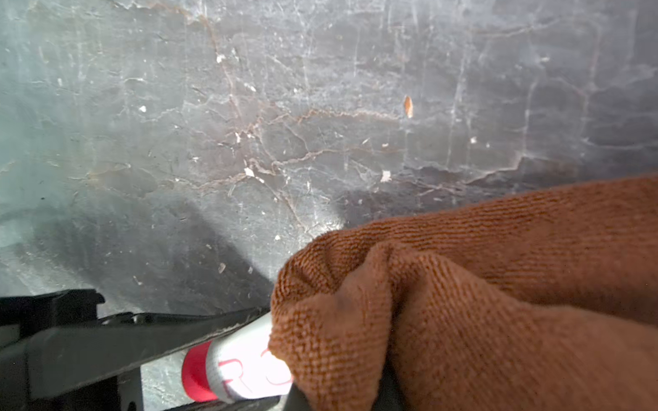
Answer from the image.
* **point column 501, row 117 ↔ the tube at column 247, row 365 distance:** 12.9 centimetres
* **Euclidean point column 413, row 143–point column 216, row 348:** 11.6 centimetres
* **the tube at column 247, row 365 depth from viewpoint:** 12.0 centimetres
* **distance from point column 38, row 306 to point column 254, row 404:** 10.2 centimetres
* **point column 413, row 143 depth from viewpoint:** 10.1 centimetres
